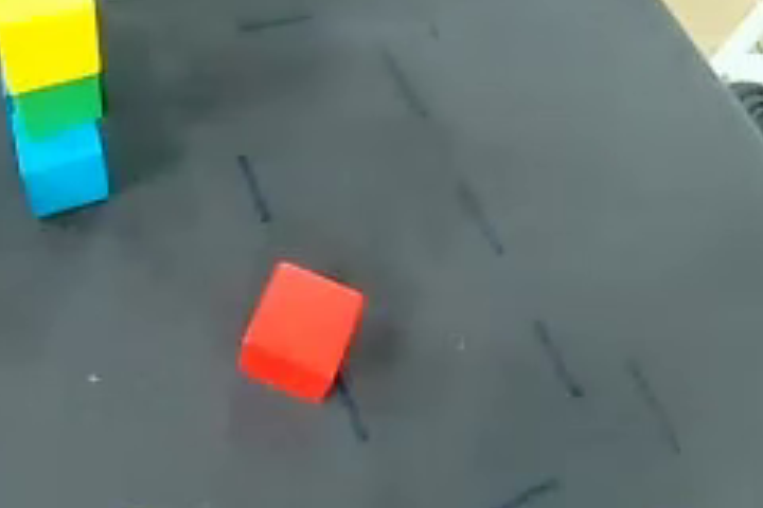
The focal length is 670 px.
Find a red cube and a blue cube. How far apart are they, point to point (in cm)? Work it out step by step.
Red cube: pixel (297, 338), depth ≈ 20.2 cm
Blue cube: pixel (65, 176), depth ≈ 20.9 cm
Gap across the image ≈ 10.2 cm
Depth gap = 20.9 - 20.2 = 0.7 cm
Straight-line distance = sqrt(gap across the image^2 + depth gap^2) = sqrt(10.2^2 + 0.7^2) = 10.2 cm
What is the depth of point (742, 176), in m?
0.341
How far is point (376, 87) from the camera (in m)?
0.290
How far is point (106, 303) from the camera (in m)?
0.217
